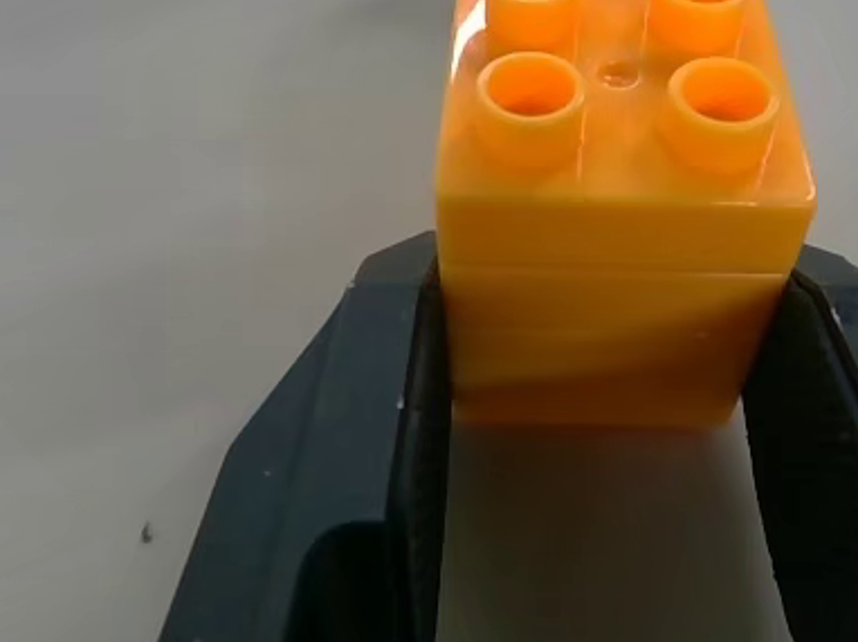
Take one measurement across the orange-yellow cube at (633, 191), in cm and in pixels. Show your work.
Real size ≈ 3.2 cm
Edges: (435, 186), (815, 196)
Size in the image = √((815 − 435)² + (196 − 186)²) = 380 px
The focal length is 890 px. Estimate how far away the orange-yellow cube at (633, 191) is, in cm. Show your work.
Distance = focal length × real size ÷ size in the image = 890 × 3.2 ÷ 380 = 7.5 cm
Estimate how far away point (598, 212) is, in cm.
7.6
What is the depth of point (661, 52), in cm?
8.8
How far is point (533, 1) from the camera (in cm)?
8.4
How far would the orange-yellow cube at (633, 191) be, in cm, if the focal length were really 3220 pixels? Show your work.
Distance = focal length × real size ÷ size in the image = 3220 × 3.2 ÷ 380 = 27.1 cm
